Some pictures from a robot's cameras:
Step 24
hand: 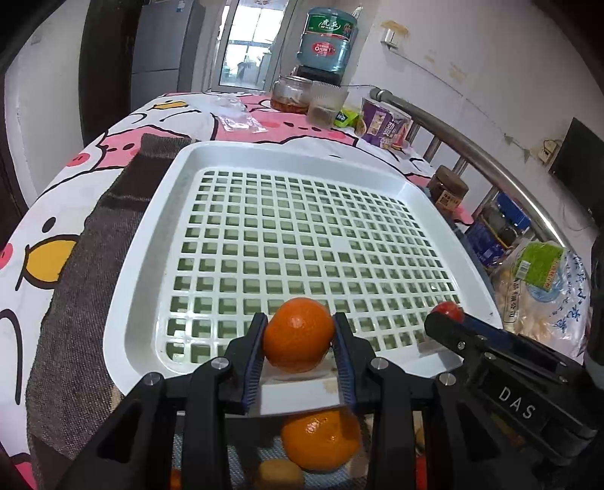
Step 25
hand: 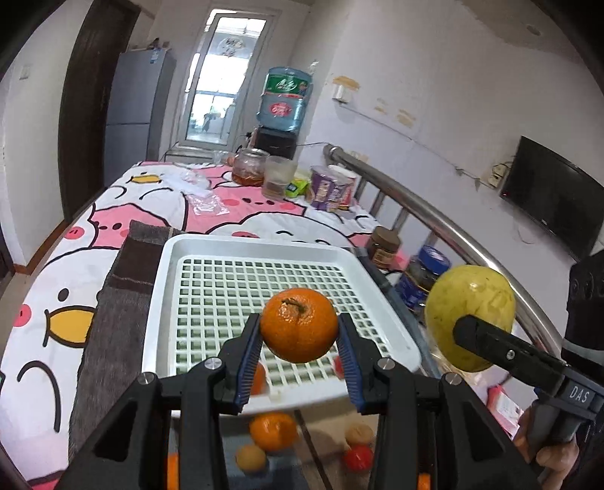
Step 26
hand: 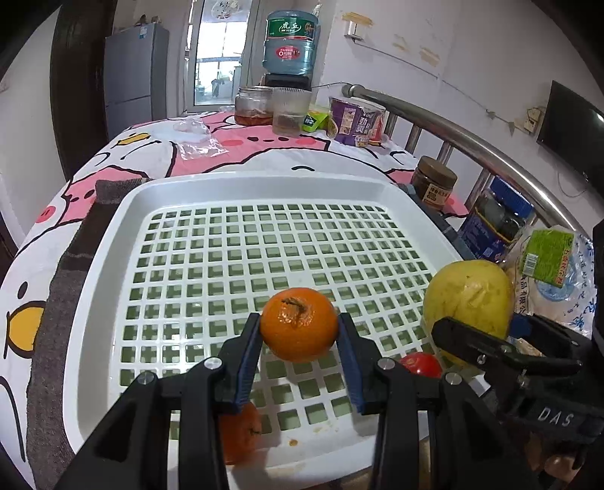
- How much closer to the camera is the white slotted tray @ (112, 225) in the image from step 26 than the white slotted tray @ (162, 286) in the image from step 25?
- 8.3 cm
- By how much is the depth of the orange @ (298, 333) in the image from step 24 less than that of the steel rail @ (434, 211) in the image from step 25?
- 45.3 cm
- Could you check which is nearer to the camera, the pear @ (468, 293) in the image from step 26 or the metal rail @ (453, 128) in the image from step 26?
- the pear
